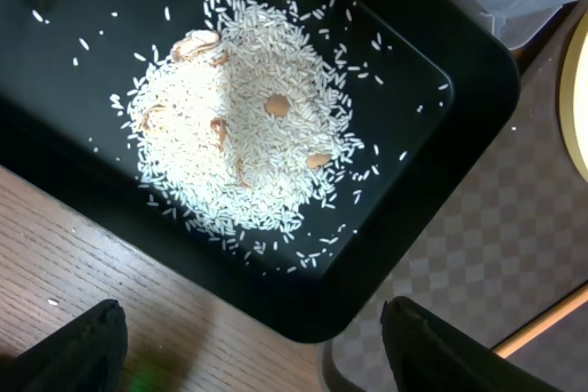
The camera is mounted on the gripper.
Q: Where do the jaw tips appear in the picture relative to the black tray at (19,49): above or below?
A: The jaw tips appear below the black tray at (19,49) in the picture.
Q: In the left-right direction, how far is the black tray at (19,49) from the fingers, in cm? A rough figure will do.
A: Best guess: 13 centimeters left.
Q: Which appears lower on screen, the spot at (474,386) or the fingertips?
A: The spot at (474,386) is lower in the shot.
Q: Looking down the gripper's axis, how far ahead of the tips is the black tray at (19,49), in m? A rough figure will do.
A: The black tray at (19,49): 0.14 meters.
